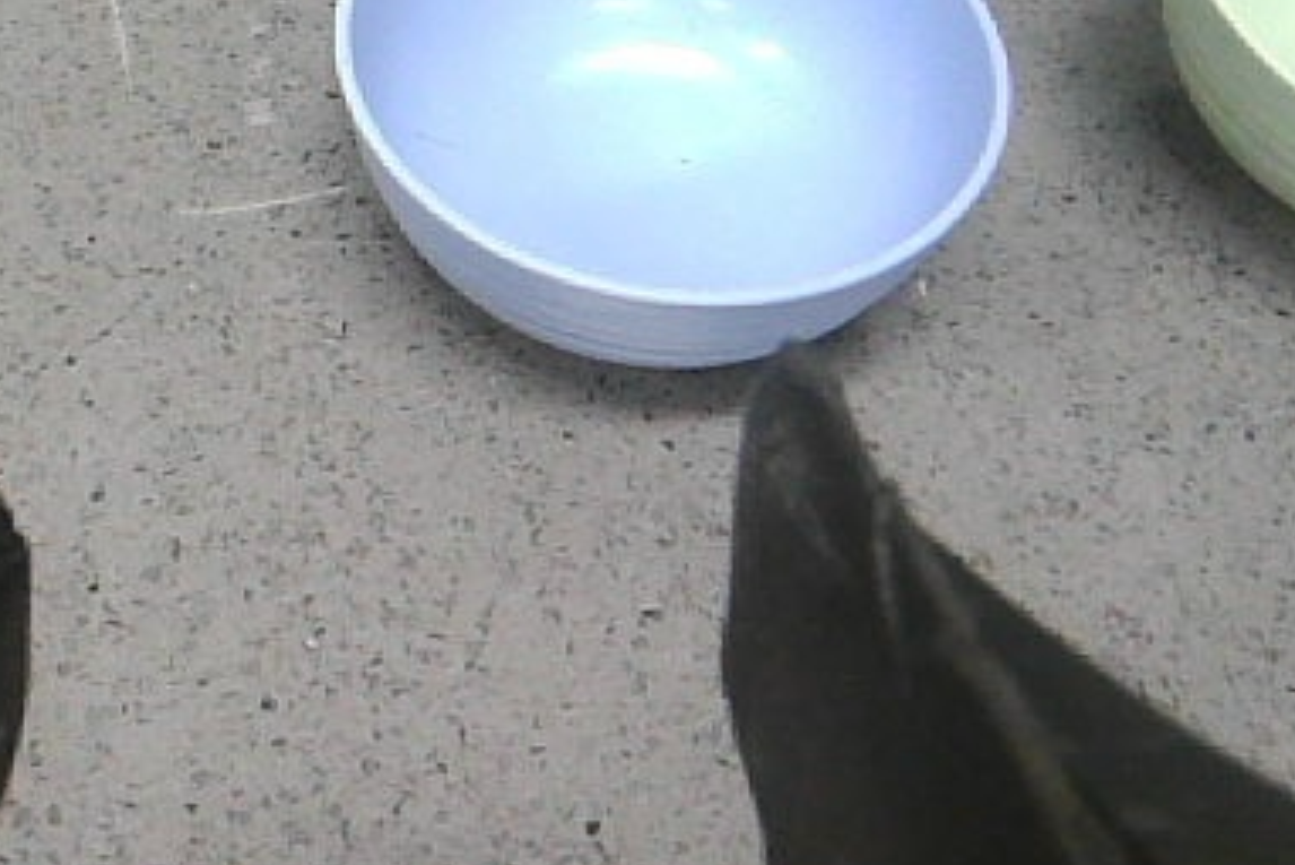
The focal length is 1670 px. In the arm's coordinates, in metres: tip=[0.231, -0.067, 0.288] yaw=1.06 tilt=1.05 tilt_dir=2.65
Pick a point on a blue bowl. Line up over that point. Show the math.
Blue bowl: pixel (672, 89)
Spot straight below the gripper: below the picture
Error right in the picture ≈ 0.061 m
Error up in the picture ≈ 0.218 m
Picture right, in the arm's axes = (cos(yaw), sin(yaw)) = (cos(1.06), sin(1.06)) = (0.489, 0.872)
Picture up, in the arm's axes = (-sin(yaw), cos(yaw)) = (-0.872, 0.489)
Move = error right × picture right + error up × picture up = 0.061 × (0.489, 0.872) + 0.218 × (-0.872, 0.489) = (-0.160, 0.160) m
Target = tip + move = (0.231, -0.067) + (-0.160, 0.160) = (0.071, 0.093) m
Distance to move = √((-0.160)² + 0.160²) = 0.226 m
Lined up already (within 0.02 m)? 0.226 ≥ 0.02, so no
